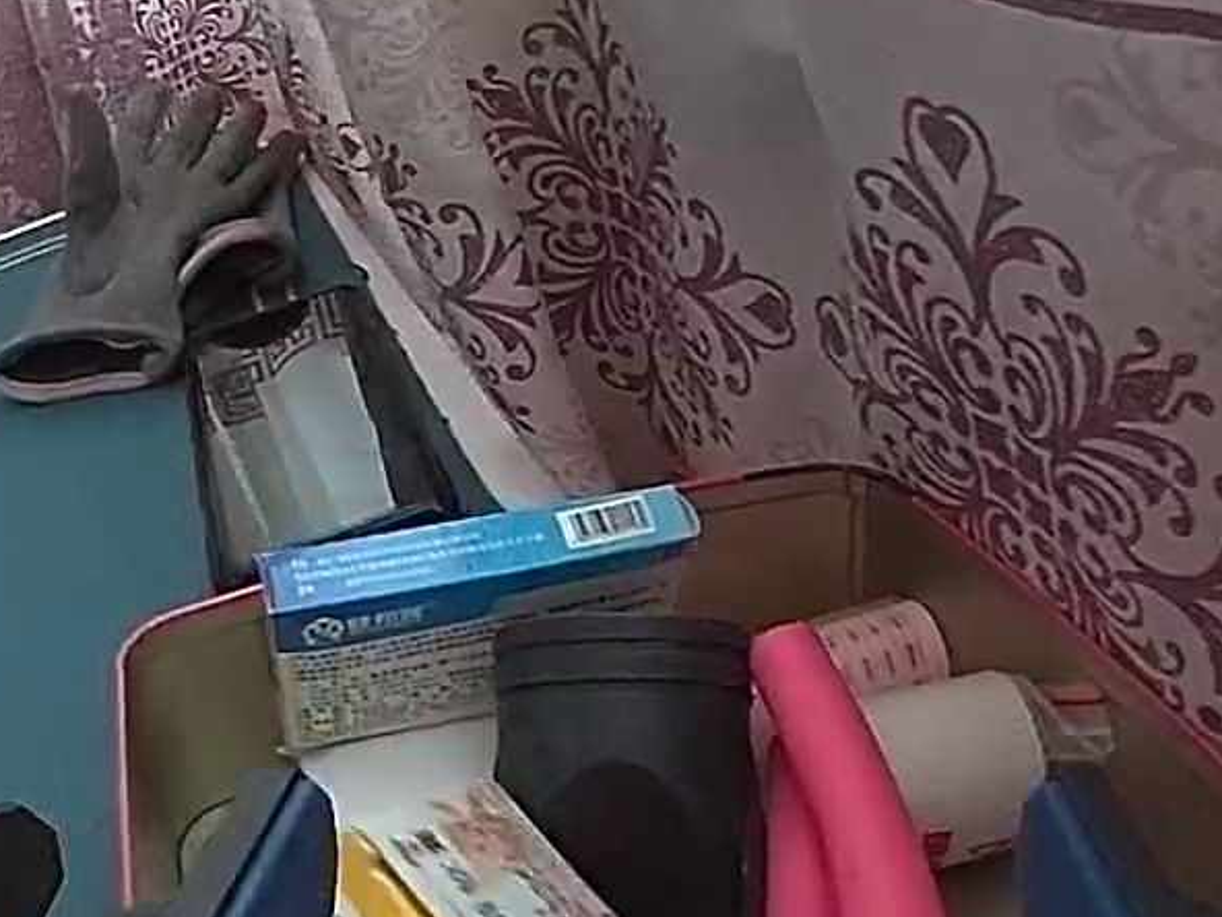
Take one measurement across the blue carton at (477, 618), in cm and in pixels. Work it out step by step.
Real size ≈ 7.6 cm
Edge pixels: (272, 657), (645, 587)
Size in pixels = √((645 - 272)² + (657 - 587)²) = 380 px
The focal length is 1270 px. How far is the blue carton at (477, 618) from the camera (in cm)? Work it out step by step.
Depth = focal length · real size / size in pixels = 1270 · 7.6 / 380 = 25.4 cm
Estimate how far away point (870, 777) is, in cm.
20.3
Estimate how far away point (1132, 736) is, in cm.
22.4
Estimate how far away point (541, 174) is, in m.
0.36
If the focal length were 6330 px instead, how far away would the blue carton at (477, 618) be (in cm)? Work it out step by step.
Depth = focal length · real size / size in pixels = 6330 · 7.6 / 380 = 126.6 cm
